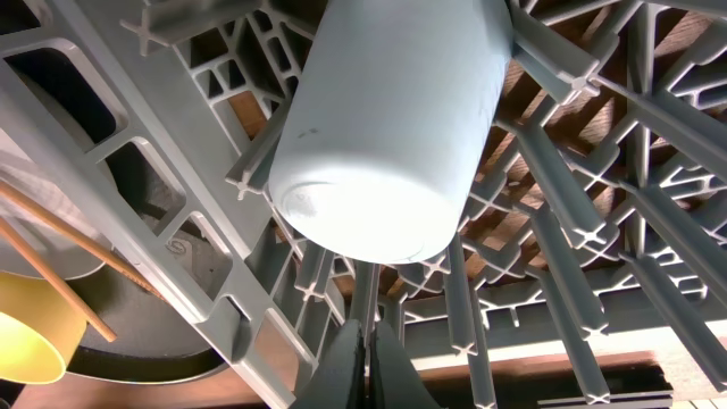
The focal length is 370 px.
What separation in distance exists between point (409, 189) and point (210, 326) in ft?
0.415

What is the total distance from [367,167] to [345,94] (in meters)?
0.022

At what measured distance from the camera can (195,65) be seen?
0.605 ft

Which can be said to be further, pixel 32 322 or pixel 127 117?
pixel 32 322

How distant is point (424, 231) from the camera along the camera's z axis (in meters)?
0.103

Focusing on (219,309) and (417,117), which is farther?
(219,309)

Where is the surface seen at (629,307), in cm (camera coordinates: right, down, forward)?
(17.8, 6.8, 24.0)

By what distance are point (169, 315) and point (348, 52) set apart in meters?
0.318

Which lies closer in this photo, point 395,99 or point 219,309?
point 395,99

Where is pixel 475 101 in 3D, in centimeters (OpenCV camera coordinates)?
(3.3, -3.0, 10.7)

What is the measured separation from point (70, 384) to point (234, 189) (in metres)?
0.444

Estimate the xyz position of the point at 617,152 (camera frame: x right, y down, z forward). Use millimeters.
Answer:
(122, -24, 174)

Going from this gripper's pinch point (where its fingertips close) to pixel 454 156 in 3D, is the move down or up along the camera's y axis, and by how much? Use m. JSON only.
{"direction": "up", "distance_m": 0.048}

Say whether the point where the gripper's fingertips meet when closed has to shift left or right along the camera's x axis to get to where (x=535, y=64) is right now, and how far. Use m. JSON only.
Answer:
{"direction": "right", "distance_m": 0.057}

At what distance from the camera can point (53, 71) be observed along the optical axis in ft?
0.671

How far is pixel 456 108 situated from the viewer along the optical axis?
10.1cm

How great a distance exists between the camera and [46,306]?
298 millimetres

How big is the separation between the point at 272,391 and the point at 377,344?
0.469 ft

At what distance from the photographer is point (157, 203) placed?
0.837 ft

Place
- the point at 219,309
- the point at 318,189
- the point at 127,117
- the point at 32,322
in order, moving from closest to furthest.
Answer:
the point at 318,189 → the point at 127,117 → the point at 219,309 → the point at 32,322

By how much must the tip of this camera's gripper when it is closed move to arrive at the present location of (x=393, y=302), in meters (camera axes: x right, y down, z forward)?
(0.024, 0.037, 0.172)

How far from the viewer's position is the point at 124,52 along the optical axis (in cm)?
14.9

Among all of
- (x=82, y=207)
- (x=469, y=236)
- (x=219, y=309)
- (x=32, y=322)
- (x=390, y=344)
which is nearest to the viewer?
(x=390, y=344)

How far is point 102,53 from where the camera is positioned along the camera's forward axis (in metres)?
0.141

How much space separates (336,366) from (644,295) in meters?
0.259

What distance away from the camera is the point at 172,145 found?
0.532ft

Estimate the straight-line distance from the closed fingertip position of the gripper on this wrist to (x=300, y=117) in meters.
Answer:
0.061
